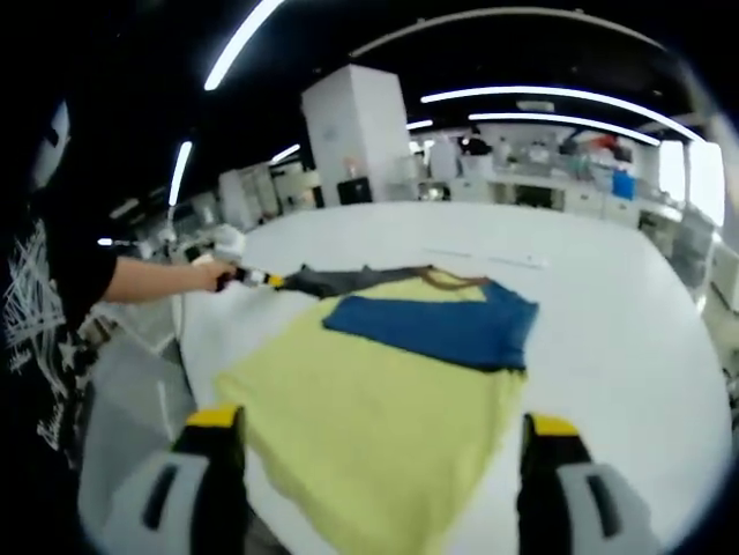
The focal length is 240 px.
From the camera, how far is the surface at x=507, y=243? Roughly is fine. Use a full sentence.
The camera sees the surface at x=507, y=243 at a depth of 22 in.
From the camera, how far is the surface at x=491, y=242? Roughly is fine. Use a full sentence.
The camera sees the surface at x=491, y=242 at a depth of 22 in.
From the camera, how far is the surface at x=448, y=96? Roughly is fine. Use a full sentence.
The camera sees the surface at x=448, y=96 at a depth of 138 in.
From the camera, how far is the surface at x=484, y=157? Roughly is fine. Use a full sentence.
The camera sees the surface at x=484, y=157 at a depth of 79 in.
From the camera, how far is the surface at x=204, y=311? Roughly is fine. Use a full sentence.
The camera sees the surface at x=204, y=311 at a depth of 21 in.
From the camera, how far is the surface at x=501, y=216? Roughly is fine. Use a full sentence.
The camera sees the surface at x=501, y=216 at a depth of 30 in.
